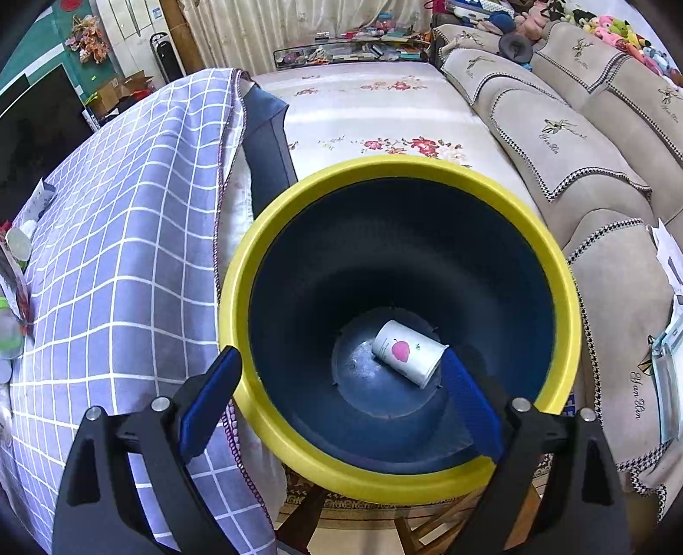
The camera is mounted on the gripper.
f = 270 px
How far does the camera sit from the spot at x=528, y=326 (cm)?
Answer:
around 16.3 centimetres
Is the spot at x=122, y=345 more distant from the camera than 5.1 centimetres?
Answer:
yes
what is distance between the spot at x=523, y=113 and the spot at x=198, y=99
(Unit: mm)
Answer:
around 1044 millimetres
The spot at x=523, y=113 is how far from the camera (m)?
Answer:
around 0.680 metres
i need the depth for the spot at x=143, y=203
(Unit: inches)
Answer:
around 5.5 inches
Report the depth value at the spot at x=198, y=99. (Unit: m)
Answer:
around 0.218 metres
